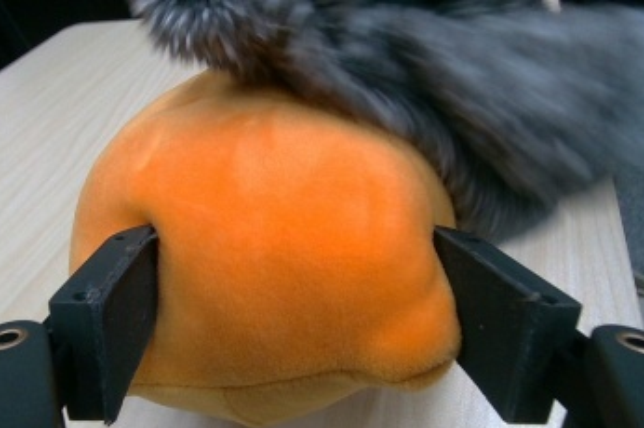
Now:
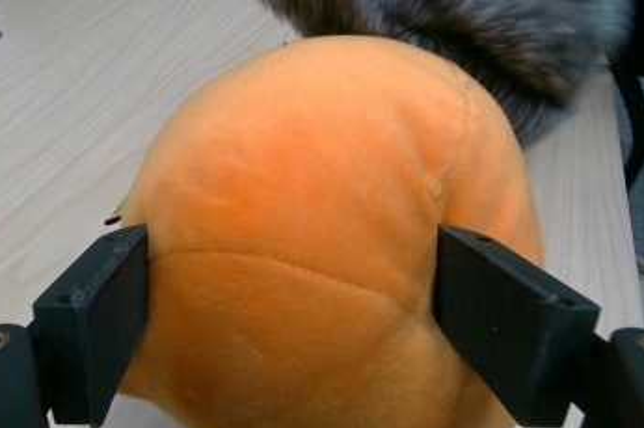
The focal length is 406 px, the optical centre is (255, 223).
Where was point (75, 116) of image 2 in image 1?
[63, 199]
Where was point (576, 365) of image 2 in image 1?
on the gripper
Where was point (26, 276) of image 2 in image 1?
hidden
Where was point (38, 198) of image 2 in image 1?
[29, 293]
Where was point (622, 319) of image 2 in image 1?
hidden
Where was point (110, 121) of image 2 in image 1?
hidden
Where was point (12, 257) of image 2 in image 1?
hidden
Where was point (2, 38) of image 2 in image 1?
out of view
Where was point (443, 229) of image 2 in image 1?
on the gripper
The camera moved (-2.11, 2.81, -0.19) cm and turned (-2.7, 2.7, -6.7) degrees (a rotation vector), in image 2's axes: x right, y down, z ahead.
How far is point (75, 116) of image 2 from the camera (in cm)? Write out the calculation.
Match in image 1: (63, 199)
Lens distortion: small
With the camera's turn undone = (63, 199) rotated by (2.7, -2.7, 6.7) degrees = (43, 155)
Disparity in y = 155 - 116 = 39 px
Pixels from centre = 155 - 223 = -68 px
Depth = (focal length · move down - pixels from centre · move ahead) / disparity = (406 · 2.81 - (-68) · (-0.19)) / 39 = (1140.86 - 12.92) / 39 = 1127.94 / 39 = 28.9 cm
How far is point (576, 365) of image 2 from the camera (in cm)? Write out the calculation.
Match in image 1: it moves with the camera, so can't triangulate
Depth ≈ 6.4 cm
